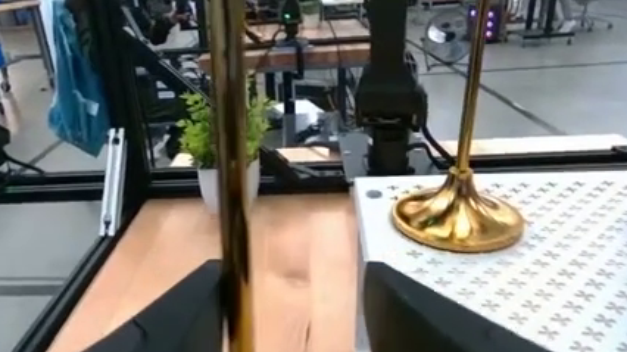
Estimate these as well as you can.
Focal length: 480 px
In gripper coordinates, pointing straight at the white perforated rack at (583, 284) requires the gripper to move down.
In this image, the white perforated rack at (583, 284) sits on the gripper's right.
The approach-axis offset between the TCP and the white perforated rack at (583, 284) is 7.9cm.
